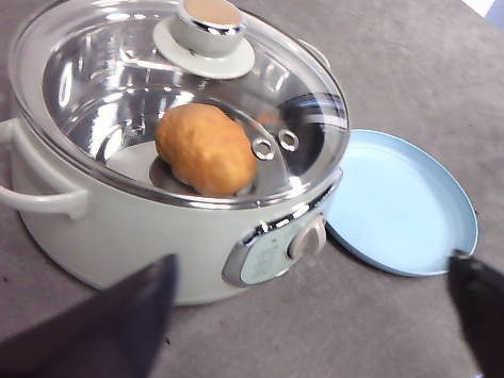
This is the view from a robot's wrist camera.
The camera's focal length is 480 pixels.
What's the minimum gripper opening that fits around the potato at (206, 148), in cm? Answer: about 6.4 centimetres
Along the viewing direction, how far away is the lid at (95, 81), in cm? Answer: about 38.4 centimetres
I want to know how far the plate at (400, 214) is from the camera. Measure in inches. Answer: about 20.7 inches
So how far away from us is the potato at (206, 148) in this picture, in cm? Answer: about 36.0 centimetres
